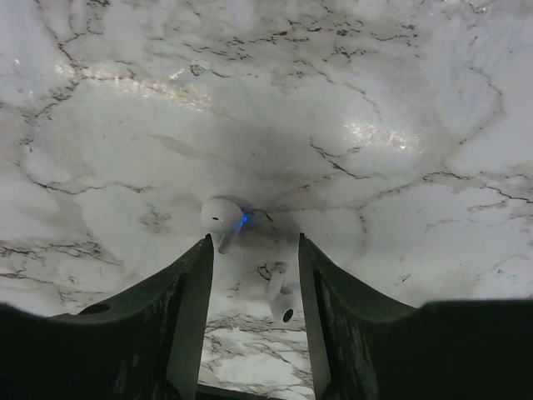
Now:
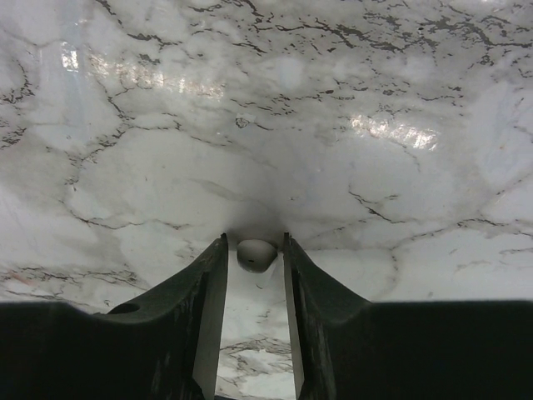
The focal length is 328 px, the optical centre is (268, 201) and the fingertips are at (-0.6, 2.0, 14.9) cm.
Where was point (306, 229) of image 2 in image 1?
[271, 188]
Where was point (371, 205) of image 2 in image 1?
[334, 159]
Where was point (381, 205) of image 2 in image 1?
[345, 159]
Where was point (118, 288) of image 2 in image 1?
[83, 262]
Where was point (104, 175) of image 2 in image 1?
[60, 133]
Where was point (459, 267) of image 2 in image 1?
[428, 226]
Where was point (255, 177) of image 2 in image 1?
[215, 130]
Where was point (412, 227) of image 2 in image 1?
[378, 183]
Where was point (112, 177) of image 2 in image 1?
[69, 135]
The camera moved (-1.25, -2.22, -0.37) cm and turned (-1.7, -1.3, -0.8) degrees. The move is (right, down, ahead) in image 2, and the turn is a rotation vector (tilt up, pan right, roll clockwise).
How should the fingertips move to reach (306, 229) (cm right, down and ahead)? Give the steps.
In image 1: (271, 188)
Lens distortion: small
With the camera's turn undone = (271, 188) rotated by (1.7, 1.3, 0.8) degrees = (279, 178)
Shift in y = 178 - 229 = -51 px
Pixels from centre = 178 - 201 = -23 px
Depth = (focal length * move down - pixels from centre * move ahead) / shift = (328 * (-2.22) - (-23) * (-0.37)) / (-51) = (-728.16 - 8.51) / (-51) = -736.67 / (-51) = 14.4 cm
Right of the camera = (x - centre x) * depth / focal length = (306 - 268) * 14.4 / 328 = 1.7 cm
Down from the camera = (y - centre y) * depth / focal length = (229 - 201) * 14.4 / 328 = 1.2 cm
Offset = (right, down, depth) - fingertips = (1.7, 1.2, 14.4) - (-0.6, 2.0, 14.9) = (2.3, -0.8, -0.5) cm
If I closed now, would that point be between the fingertips? maybe
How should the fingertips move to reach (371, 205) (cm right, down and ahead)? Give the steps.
In image 1: (334, 159)
Lens distortion: small
With the camera's turn undone = (334, 159) rotated by (1.7, 1.3, 0.8) degrees = (343, 150)
Shift in y = 150 - 205 = -55 px
Pixels from centre = 150 - 201 = -51 px
Depth = (focal length * move down - pixels from centre * move ahead) / shift = (328 * (-2.22) - (-51) * (-0.37)) / (-55) = (-728.16 - 18.87) / (-55) = -747.03 / (-55) = 13.6 cm
Right of the camera = (x - centre x) * depth / focal length = (371 - 268) * 13.6 / 328 = 4.3 cm
Down from the camera = (y - centre y) * depth / focal length = (205 - 201) * 13.6 / 328 = 0.2 cm
Offset = (right, down, depth) - fingertips = (4.3, 0.2, 13.6) - (-0.6, 2.0, 14.9) = (4.9, -1.8, -1.3) cm
If I closed now, would that point be between the fingertips? no
